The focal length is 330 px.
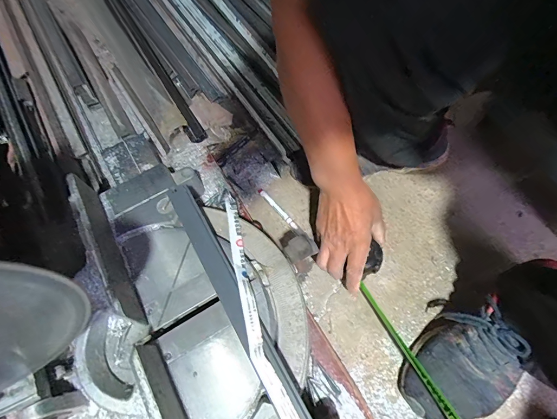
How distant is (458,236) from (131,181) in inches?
22.58

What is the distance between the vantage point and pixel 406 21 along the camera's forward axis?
27.4 cm

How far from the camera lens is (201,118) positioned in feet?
2.101

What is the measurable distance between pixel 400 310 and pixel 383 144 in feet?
0.846

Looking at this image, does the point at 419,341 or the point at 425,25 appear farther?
the point at 419,341

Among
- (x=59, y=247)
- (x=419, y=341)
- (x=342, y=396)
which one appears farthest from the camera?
(x=59, y=247)

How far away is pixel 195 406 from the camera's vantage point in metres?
0.382

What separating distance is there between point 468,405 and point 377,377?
4.48 inches

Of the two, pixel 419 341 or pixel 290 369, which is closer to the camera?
pixel 290 369

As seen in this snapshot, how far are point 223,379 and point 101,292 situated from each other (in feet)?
0.608

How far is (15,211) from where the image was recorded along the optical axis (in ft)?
1.876

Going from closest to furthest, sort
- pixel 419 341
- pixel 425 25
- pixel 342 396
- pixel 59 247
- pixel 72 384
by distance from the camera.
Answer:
pixel 425 25 → pixel 72 384 → pixel 342 396 → pixel 419 341 → pixel 59 247

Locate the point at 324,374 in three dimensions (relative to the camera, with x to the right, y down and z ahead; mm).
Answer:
(63, 224, 455)

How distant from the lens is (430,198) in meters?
0.616

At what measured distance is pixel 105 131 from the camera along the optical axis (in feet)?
2.194

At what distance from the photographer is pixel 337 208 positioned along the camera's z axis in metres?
0.458

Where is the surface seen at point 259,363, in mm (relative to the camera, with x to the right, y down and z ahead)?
(-21, 168, 364)

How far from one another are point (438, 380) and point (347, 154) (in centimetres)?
31.2

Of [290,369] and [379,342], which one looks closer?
[290,369]

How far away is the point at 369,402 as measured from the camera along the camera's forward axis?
46.5cm

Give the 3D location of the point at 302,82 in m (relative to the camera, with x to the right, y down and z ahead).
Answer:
(0.026, -0.134, 0.354)

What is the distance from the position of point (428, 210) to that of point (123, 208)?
51.4cm

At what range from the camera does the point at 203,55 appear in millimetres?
782
